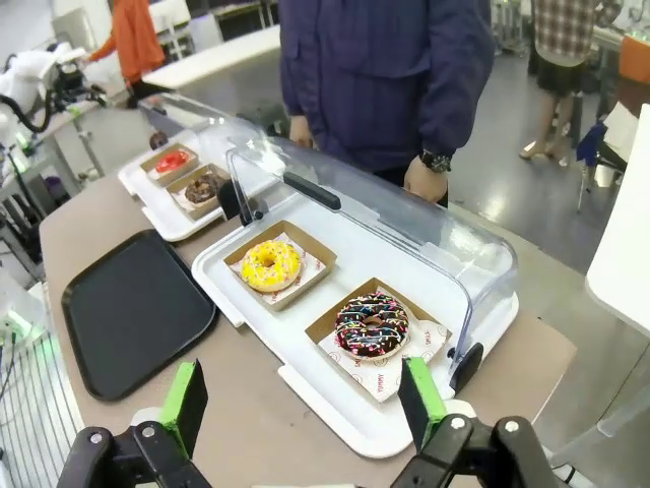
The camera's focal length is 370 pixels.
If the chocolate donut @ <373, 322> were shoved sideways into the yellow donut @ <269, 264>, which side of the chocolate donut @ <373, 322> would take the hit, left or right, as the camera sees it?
Left.
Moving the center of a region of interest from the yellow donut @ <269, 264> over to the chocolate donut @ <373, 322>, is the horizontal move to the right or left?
Right.
